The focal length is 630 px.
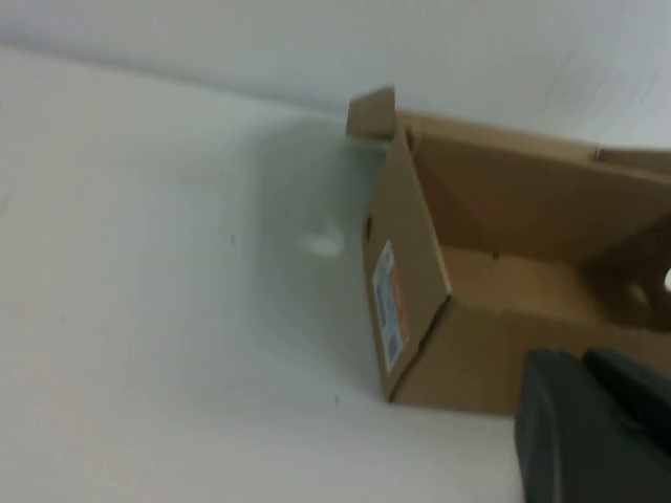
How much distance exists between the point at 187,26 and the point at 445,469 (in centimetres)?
53.1

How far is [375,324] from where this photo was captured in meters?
0.517

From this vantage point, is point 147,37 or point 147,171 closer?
point 147,171

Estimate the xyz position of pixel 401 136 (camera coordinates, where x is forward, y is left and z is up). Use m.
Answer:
(0.519, -0.056, 0.105)

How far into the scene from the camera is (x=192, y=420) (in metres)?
0.421

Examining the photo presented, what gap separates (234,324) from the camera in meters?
0.491

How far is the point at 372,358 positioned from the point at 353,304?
0.059 metres

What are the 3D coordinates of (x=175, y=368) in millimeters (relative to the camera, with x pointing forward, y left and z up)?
(448, 110, -72)

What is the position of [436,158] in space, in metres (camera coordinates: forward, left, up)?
(0.550, -0.091, 0.093)

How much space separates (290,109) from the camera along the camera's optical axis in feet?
2.504

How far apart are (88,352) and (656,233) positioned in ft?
1.720

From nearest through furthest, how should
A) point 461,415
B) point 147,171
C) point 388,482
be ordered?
point 388,482
point 461,415
point 147,171

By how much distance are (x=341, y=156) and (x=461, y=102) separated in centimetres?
17.5

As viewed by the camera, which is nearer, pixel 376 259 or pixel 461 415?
pixel 461 415

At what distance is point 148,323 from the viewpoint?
0.472m

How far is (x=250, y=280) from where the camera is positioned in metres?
0.531

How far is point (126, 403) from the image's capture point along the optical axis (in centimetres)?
41.9

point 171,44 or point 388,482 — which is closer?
point 388,482

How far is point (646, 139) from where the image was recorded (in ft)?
2.690

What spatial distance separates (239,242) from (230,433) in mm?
195

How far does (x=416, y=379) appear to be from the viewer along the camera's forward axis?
443mm

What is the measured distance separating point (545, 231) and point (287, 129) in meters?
0.305

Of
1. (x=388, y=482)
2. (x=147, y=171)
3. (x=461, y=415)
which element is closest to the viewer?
(x=388, y=482)
